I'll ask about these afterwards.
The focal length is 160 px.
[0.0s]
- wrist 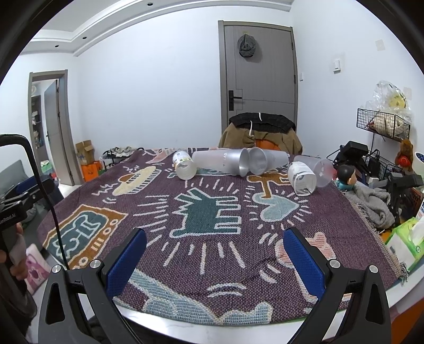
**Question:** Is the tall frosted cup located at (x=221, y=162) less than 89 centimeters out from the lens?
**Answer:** yes

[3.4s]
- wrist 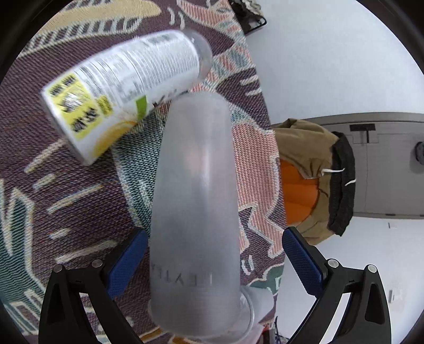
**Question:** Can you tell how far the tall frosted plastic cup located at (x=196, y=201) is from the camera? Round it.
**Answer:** 10 centimeters

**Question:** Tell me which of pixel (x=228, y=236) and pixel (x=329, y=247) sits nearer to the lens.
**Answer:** pixel (x=228, y=236)

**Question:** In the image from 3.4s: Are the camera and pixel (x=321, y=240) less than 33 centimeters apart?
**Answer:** no

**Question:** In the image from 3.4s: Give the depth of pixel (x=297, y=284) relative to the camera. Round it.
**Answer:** 72 centimeters

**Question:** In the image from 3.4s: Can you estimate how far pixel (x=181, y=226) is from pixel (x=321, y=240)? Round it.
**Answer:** 79 centimeters

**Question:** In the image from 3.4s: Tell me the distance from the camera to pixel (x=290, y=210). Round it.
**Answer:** 75 centimeters

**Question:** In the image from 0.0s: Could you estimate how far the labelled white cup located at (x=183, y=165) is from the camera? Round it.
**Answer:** 46 centimeters

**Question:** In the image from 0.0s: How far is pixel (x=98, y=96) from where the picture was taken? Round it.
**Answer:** 169 centimeters

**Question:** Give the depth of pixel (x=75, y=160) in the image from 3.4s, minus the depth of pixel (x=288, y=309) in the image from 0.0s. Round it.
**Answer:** -5 centimeters

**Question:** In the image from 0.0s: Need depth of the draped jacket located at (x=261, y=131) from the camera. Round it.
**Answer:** 112 centimeters

